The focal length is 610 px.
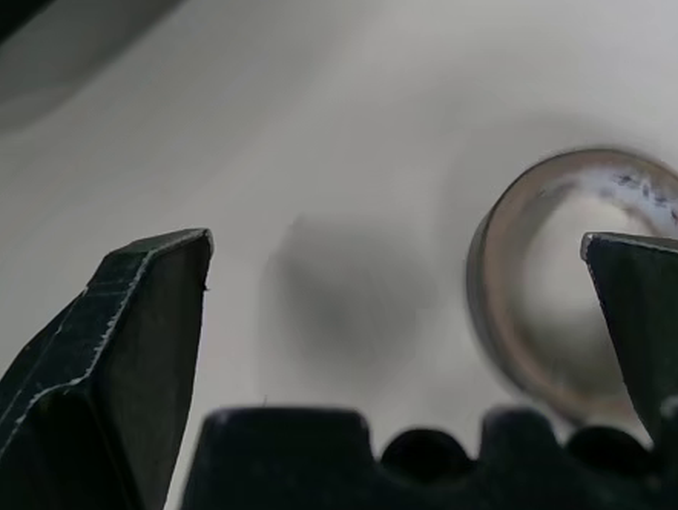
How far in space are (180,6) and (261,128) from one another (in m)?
0.034

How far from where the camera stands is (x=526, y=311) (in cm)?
12.3

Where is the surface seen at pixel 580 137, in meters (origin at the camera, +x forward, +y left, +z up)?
(0.132, -0.054, 0.026)

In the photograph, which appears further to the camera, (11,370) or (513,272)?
(513,272)

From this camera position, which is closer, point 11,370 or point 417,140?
point 11,370

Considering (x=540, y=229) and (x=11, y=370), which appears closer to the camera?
(x=11, y=370)

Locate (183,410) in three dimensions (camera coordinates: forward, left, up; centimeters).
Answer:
(8.5, 2.1, -2.1)

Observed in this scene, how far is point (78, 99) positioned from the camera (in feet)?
0.437

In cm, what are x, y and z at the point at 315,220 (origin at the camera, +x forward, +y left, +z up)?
(13.1, 0.5, 0.8)

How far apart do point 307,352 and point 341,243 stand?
0.024 meters

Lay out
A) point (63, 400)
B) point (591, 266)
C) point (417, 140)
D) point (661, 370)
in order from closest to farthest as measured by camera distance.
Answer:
point (63, 400) → point (661, 370) → point (591, 266) → point (417, 140)

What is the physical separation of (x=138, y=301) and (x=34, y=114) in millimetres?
84

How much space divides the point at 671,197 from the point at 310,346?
3.25 inches

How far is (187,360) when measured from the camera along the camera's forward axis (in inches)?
3.51

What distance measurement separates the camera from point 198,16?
0.137 metres

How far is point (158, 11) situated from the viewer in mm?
136

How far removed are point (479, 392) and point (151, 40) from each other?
0.104 meters

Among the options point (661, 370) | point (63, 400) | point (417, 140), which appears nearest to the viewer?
point (63, 400)

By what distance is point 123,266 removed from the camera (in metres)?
0.074

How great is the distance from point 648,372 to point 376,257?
0.192 ft

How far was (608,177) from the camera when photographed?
12.8 centimetres

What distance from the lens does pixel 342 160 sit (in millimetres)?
133

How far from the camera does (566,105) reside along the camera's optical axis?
13.4cm
